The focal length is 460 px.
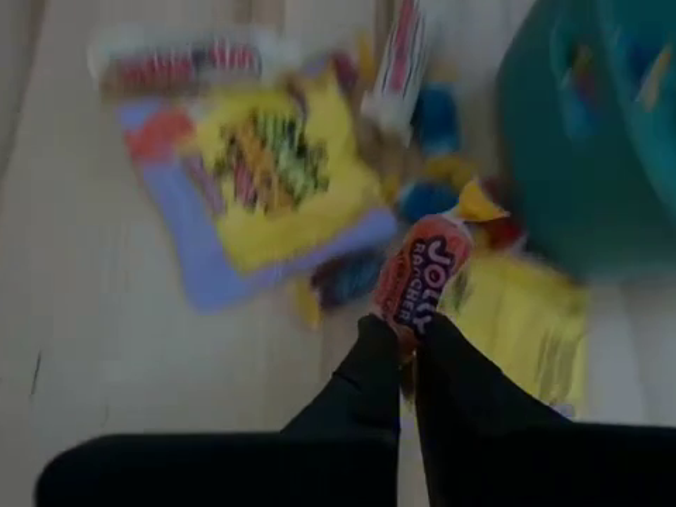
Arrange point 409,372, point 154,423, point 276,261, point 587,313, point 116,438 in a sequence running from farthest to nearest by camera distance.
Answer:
1. point 587,313
2. point 276,261
3. point 154,423
4. point 409,372
5. point 116,438

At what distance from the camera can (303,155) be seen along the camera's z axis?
17.4cm

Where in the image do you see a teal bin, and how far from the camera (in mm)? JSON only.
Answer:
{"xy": [664, 127], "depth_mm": 235}

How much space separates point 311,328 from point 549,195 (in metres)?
0.10

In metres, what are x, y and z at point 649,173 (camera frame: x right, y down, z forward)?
(0.086, -0.022, 0.123)

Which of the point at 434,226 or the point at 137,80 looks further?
the point at 137,80

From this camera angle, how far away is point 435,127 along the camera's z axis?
0.20 meters

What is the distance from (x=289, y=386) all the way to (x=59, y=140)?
12.1cm

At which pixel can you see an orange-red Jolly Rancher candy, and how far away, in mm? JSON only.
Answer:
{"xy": [420, 282], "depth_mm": 96}

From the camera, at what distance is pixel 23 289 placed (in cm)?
15.2

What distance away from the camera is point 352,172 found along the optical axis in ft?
0.59

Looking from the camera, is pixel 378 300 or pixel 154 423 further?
pixel 154 423

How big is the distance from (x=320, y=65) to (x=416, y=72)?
0.04 m

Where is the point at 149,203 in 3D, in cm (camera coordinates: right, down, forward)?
(-6.8, -1.8, 16.9)

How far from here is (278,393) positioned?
161 mm

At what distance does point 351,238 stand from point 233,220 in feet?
0.15

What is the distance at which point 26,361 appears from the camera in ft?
0.48

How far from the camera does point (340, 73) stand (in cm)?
19.2

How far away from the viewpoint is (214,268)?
0.538 feet
